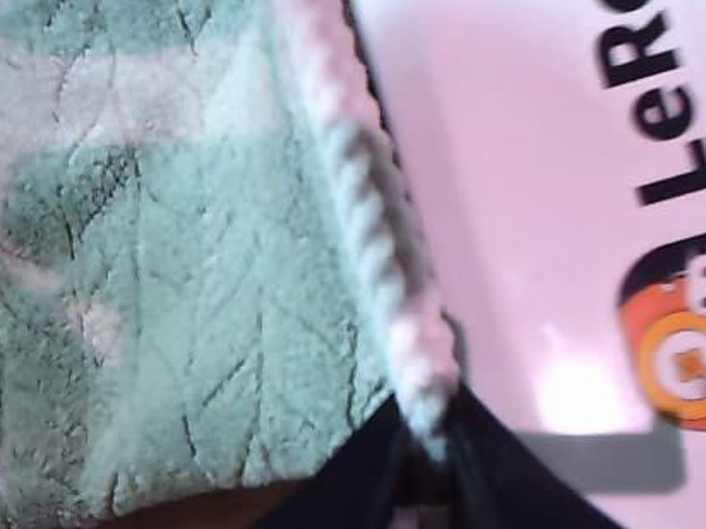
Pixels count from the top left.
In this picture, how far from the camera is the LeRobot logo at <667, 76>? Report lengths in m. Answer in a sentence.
The LeRobot logo at <667, 76> appears at a camera distance of 0.20 m.
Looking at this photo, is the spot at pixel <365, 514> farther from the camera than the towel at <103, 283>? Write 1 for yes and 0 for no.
0
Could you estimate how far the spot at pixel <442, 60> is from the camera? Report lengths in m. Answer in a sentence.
The distance from the camera to the spot at pixel <442, 60> is 0.21 m.
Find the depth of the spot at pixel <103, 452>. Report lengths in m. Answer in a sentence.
The spot at pixel <103, 452> is at a depth of 0.20 m.
